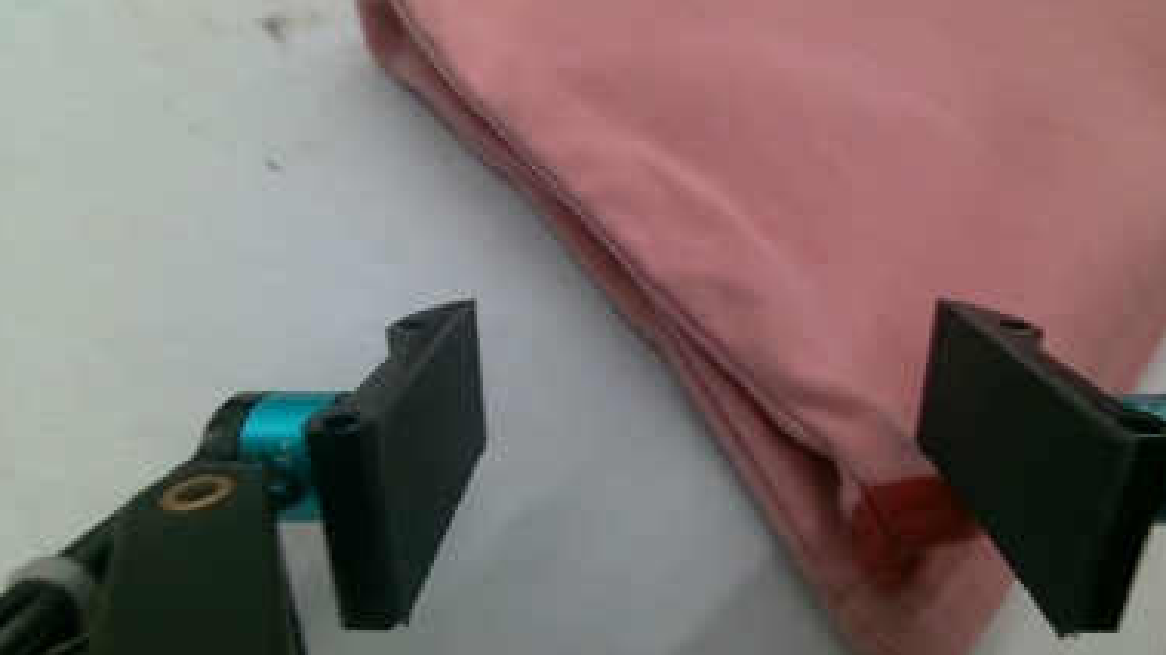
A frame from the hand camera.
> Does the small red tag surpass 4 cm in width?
no
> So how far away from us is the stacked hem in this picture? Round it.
approx. 10 cm
